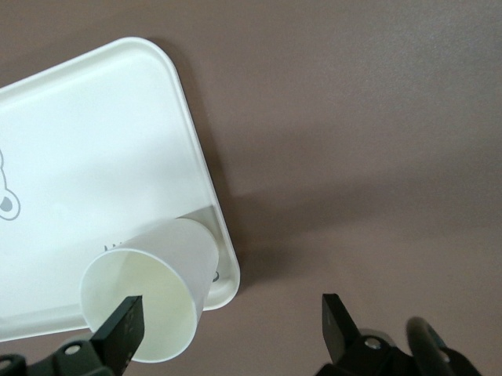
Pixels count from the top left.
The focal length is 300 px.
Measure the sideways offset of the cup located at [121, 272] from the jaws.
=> left: 8.1 centimetres
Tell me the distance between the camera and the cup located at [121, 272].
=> approximately 21.1 centimetres
